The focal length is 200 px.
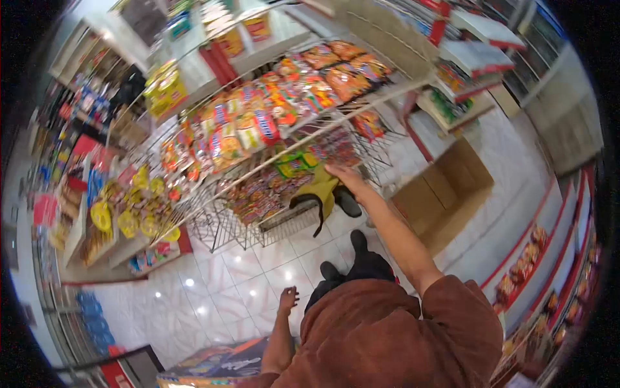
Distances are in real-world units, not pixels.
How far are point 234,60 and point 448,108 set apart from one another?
1.294 metres

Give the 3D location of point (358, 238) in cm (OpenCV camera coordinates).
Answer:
(37.0, 29.0, 136.3)

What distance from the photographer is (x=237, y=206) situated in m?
1.052

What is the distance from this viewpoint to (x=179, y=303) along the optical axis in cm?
150.8

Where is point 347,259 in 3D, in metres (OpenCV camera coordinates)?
(0.296, 0.439, 1.357)

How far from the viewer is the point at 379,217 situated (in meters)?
0.469

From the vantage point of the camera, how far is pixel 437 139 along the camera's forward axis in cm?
141.0

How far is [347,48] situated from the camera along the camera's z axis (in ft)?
1.659

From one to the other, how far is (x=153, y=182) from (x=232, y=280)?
1.114 m

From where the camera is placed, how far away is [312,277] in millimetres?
1399

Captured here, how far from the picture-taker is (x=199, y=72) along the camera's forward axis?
485mm

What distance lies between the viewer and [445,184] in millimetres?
783

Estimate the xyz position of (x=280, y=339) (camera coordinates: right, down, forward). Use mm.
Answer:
(-73, 401, 460)

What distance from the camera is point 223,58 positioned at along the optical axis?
47.0 centimetres

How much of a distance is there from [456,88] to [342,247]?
1338mm

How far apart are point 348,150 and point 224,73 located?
0.733m

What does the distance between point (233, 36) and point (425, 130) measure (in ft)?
5.580

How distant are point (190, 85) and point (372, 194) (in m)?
0.665
